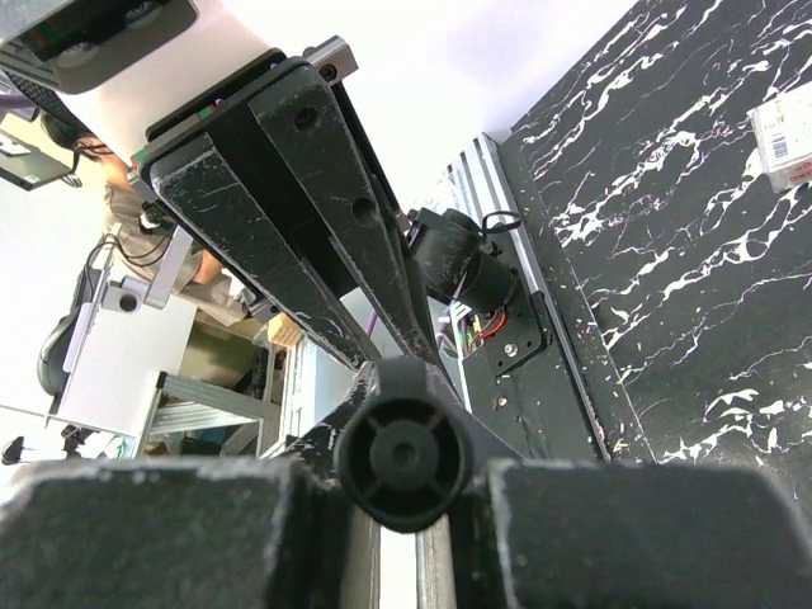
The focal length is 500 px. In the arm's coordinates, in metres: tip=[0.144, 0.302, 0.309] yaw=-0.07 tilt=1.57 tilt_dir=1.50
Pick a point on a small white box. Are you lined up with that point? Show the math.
Small white box: at (782, 121)
Where the gripper would land if lowered straight down: (782, 548)
Error right in the image ≈ 0.135 m
Error up in the image ≈ 0.260 m
Image right, in the arm's axes = (cos(yaw), sin(yaw)) = (cos(-0.07), sin(-0.07)) = (0.998, -0.070)
Image up, in the arm's axes = (-sin(yaw), cos(yaw)) = (0.070, 0.998)
Move = error right * image right + error up * image up = 0.135 * (0.998, -0.070) + 0.260 * (0.070, 0.998) = (0.153, 0.250) m
New position = tip + move = (0.144, 0.302) + (0.153, 0.250) = (0.297, 0.552) m
Distance to move = sqrt(0.153^2 + 0.250^2) = 0.293 m
Lined up (within 0.02 m)? 0.293 >= 0.02, so no
